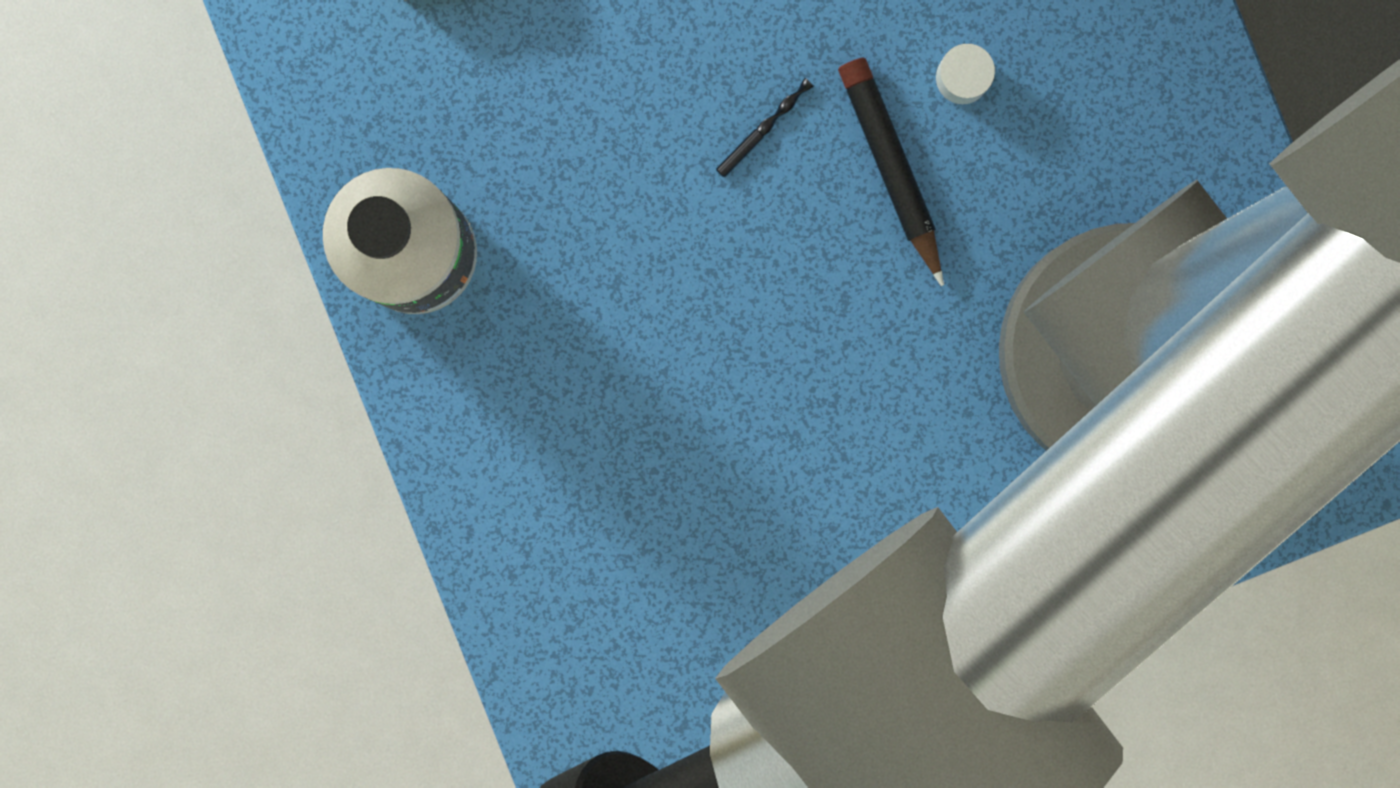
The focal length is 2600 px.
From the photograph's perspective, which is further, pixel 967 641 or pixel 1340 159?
pixel 967 641

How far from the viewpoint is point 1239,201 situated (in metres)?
1.429

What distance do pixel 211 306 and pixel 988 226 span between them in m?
1.059

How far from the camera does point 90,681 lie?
7.546ft

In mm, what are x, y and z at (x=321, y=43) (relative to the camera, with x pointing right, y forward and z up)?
(-209, 1432, 193)

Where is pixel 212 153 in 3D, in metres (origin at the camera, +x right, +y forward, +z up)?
(-0.434, 2.310, 0.214)

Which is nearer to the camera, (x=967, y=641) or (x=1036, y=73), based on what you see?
(x=967, y=641)

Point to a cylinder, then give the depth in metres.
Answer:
(965,74), 1.405 metres

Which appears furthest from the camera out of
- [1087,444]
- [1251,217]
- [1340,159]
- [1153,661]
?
[1153,661]

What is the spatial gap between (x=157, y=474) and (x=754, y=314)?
1020 millimetres

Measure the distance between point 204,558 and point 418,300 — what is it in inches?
40.50

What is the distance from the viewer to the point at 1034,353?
139.3 centimetres

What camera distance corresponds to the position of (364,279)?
1.301m

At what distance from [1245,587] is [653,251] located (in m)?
1.039

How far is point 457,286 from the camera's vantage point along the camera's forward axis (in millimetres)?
1392

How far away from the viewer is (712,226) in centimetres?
142.9

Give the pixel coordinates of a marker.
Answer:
(891,161)

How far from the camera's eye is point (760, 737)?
38.19 inches

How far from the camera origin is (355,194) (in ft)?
4.266
